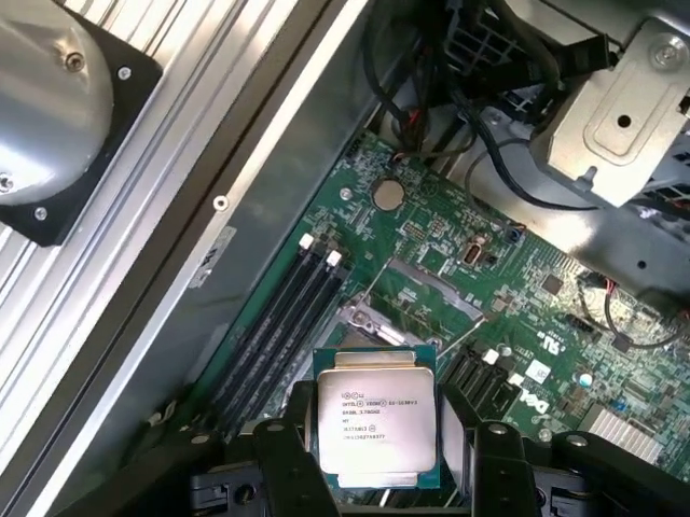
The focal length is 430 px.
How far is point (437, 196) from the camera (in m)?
0.282
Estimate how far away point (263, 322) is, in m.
0.285
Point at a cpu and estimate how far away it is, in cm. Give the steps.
Pixel: (376, 414)
Edges: (369, 348), (373, 488)
Size in the image = √((373 − 369)² + (488 − 348)²) = 140 px
Actual size ≈ 4.6 cm
Distance = focal length × actual size / size in the image = 430 × 4.6 / 140 = 14.1 cm
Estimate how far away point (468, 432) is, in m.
0.112
